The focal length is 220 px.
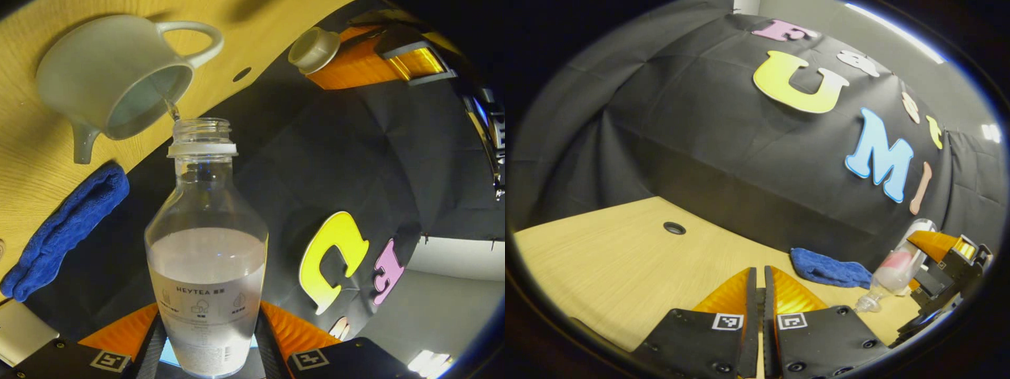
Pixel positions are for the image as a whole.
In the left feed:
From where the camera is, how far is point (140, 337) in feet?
0.23

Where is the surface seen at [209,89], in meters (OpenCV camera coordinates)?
(-0.075, -0.230, 0.377)

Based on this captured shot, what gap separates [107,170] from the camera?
28.0 cm

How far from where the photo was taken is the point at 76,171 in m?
0.23

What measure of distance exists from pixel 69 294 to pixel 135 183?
346 millimetres

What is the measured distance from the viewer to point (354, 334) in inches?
30.53

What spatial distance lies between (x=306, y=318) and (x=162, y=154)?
2.317ft

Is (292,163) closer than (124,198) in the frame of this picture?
No

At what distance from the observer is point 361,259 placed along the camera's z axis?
676mm

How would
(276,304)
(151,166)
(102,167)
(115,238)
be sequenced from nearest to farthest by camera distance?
(102,167) < (115,238) < (151,166) < (276,304)

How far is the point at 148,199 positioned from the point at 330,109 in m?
0.59

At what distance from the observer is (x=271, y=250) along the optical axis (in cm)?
50.0

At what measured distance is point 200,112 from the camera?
1.607 ft

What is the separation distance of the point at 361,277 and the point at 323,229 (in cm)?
38.8

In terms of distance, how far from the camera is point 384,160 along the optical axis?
0.68 m

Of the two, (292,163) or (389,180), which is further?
(389,180)

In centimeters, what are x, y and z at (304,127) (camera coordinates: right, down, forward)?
(16.0, -20.7, 59.0)
